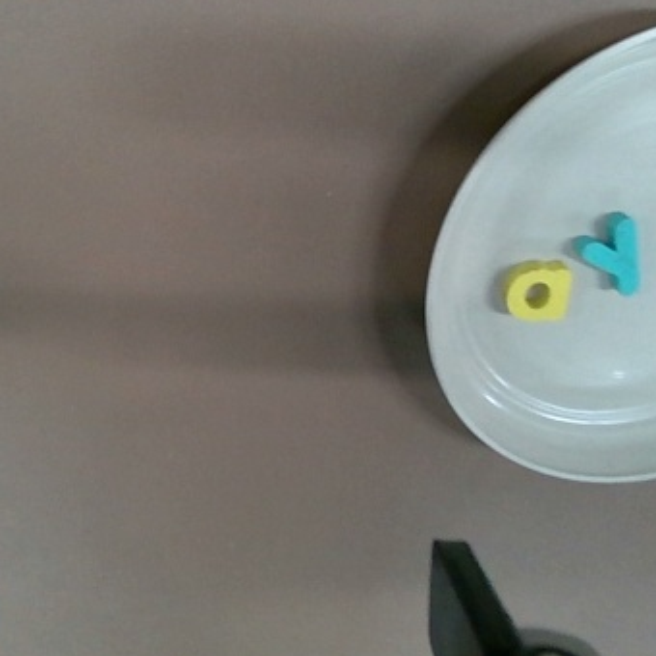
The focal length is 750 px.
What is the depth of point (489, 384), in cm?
31.7
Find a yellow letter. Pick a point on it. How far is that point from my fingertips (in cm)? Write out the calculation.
Where the fingertips would meet: at (218, 556), depth ≈ 16.4 cm
Yellow letter: at (539, 286), depth ≈ 30.4 cm
Forward = object depth - fingertip depth = 30.4 - 16.4 = 14.0 cm
Right of the fingertips ≈ 12.2 cm
Down from the fingertips ≈ -5.9 cm
Distance = √(forward² + right² + down²) = √(14.0² + 12.2² + (-5.9)²) = 19.5 cm
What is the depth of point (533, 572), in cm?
38.5
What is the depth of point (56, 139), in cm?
26.8
